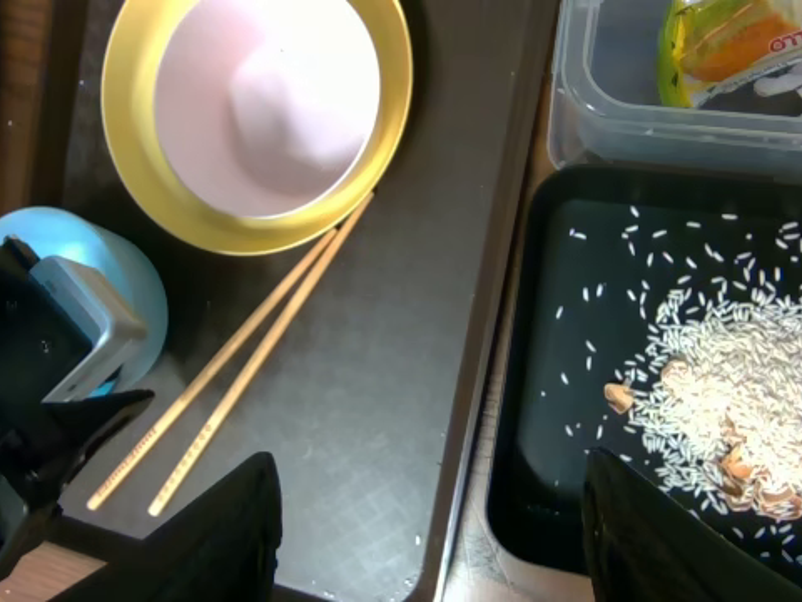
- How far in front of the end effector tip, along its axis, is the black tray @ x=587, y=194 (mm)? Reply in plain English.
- Moving straight along its axis, the tool tip reaches the level of the black tray @ x=587, y=194 after 202 millimeters.
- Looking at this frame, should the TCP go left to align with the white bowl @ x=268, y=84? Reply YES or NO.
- YES
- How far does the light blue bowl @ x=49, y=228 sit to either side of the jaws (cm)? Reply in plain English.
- To line the gripper up with the light blue bowl @ x=49, y=228, it needs to move 20.4 centimeters left.
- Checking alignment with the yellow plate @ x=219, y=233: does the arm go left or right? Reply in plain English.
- In the photo, the yellow plate @ x=219, y=233 is found to the left of the gripper.
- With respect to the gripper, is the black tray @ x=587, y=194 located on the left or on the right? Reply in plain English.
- The lateral correction needed for the black tray @ x=587, y=194 is to the right.
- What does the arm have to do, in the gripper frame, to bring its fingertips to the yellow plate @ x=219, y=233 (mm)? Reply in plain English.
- In the end effector's own frame, reaching the yellow plate @ x=219, y=233 takes a move of 116 millimeters left, 23 millimeters down and 224 millimeters forward.
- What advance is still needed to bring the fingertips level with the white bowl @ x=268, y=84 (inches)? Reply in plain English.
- In the gripper's forward direction, the gap from the tips to the white bowl @ x=268, y=84 measures 10.2 inches.
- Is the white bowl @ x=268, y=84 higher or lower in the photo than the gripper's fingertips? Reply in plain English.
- The white bowl @ x=268, y=84 is higher in the photo.
